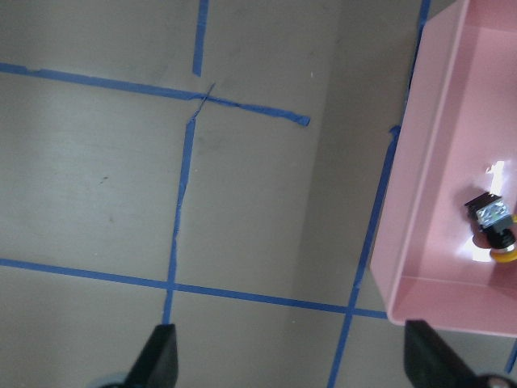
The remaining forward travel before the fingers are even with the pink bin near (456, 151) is 11.5 in.
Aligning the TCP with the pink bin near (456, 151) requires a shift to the right.
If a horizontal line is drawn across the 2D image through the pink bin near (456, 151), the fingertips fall below it.
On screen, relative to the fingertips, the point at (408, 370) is lower.
